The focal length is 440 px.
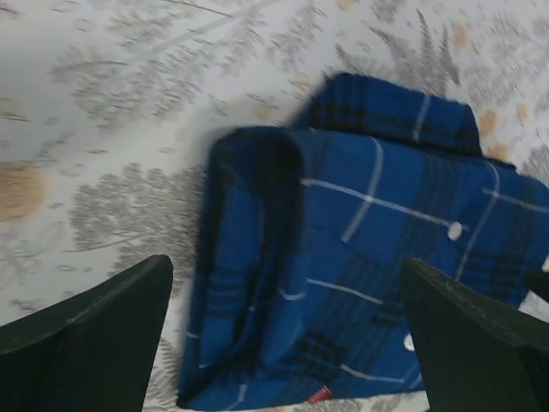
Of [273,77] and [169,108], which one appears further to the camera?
[273,77]

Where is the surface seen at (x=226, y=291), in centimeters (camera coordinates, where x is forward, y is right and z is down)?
(25.3, -2.8, 5.0)

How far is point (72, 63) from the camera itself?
0.22 meters

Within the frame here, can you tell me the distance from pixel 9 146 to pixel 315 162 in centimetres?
15.5

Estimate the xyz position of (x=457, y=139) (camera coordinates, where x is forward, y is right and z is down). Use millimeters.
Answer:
(316, 135, -49)

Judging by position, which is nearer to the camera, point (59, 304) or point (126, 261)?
point (59, 304)

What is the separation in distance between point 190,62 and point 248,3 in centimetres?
4.9

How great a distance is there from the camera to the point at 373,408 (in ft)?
1.32

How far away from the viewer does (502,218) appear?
0.33m

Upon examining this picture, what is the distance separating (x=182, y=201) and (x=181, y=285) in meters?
0.06

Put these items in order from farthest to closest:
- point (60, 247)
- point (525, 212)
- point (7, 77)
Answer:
point (525, 212) → point (60, 247) → point (7, 77)

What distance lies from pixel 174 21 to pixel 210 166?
80 mm

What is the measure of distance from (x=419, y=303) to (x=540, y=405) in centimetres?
6.1

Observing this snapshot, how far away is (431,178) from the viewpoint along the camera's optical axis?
0.27 metres

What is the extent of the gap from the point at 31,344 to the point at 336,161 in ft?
0.60

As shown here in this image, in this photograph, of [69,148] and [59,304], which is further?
[69,148]

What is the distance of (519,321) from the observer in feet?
0.28

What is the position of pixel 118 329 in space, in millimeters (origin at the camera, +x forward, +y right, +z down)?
(106, -38, 30)

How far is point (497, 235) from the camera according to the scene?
330mm

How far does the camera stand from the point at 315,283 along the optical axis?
275mm

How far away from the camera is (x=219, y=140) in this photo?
0.25 meters

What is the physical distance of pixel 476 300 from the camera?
0.10 m

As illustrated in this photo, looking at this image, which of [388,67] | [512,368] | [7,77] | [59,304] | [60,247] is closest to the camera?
[512,368]
